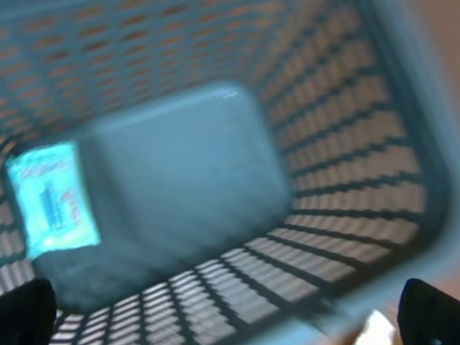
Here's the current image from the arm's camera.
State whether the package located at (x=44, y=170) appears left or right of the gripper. Left
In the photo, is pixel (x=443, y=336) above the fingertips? No
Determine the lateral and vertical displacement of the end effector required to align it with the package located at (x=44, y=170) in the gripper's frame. Left: 21.5 cm and down: 8.9 cm
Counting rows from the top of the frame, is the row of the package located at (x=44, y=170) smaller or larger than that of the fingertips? Smaller
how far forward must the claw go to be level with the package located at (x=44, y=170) 29.0 cm
